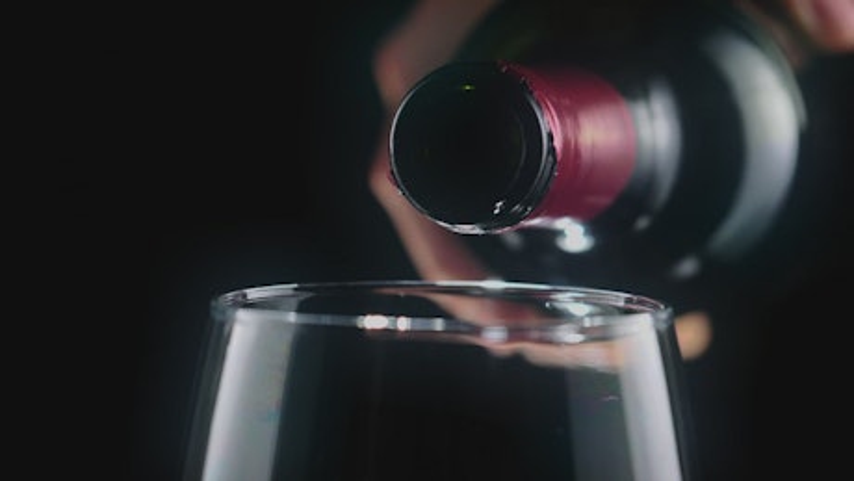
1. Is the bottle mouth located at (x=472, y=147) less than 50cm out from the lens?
yes
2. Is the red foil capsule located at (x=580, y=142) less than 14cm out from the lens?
no
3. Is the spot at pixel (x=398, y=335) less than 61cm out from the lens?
yes
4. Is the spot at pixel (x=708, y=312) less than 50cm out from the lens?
yes
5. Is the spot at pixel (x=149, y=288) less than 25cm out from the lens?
no
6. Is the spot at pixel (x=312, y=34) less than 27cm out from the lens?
no
